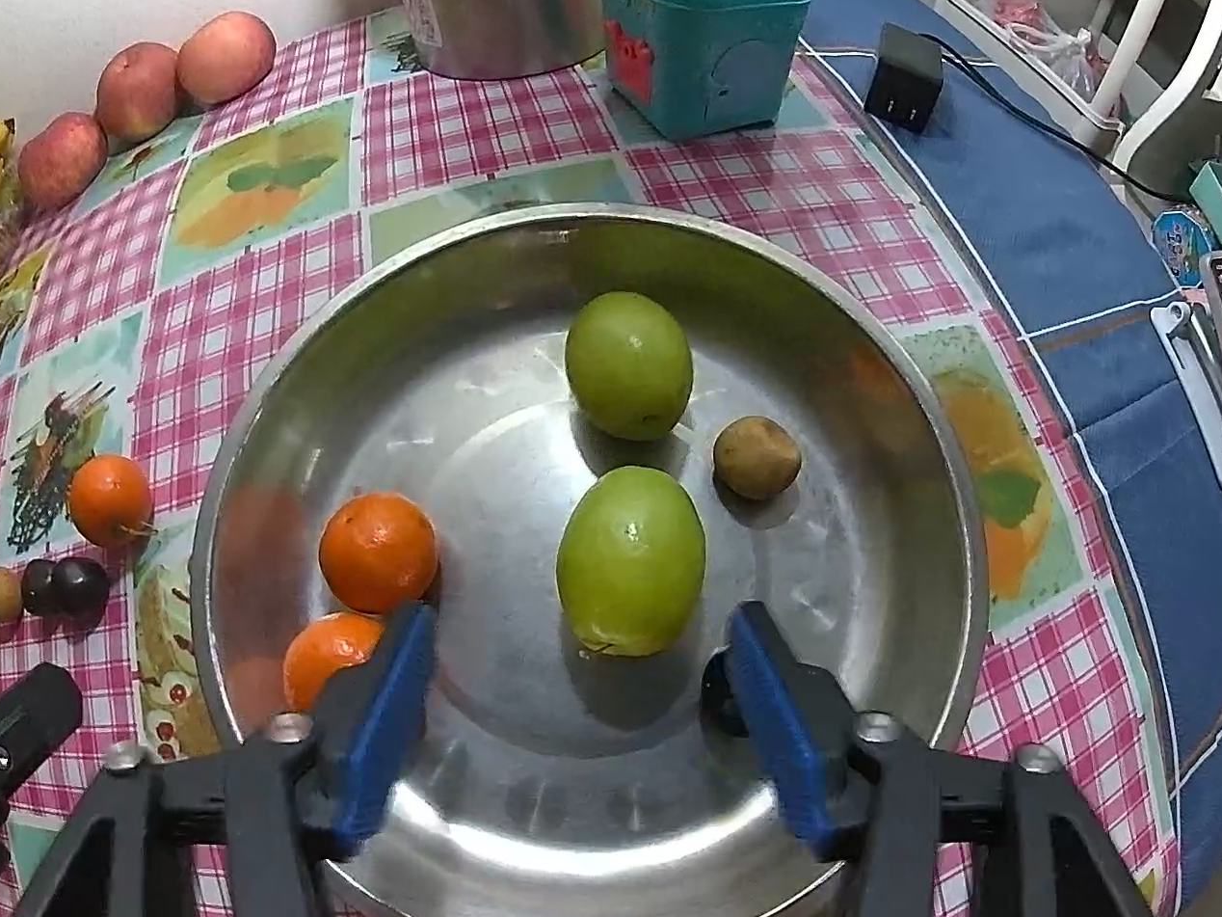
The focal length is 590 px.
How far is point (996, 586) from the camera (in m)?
0.17
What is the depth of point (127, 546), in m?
0.19
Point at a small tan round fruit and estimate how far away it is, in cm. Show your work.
Location: (758, 457)
Edges: (724, 427), (785, 488)
Size in the image = sqrt((785 - 724)^2 + (488 - 427)^2) = 86 px
Actual size ≈ 2.6 cm
Depth = focal length * actual size / size in the image = 590 * 2.6 / 86 = 17.8 cm
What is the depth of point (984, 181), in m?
0.24
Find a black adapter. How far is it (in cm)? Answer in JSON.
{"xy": [908, 74], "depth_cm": 22.5}
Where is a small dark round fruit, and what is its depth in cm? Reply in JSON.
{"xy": [78, 583], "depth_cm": 16.9}
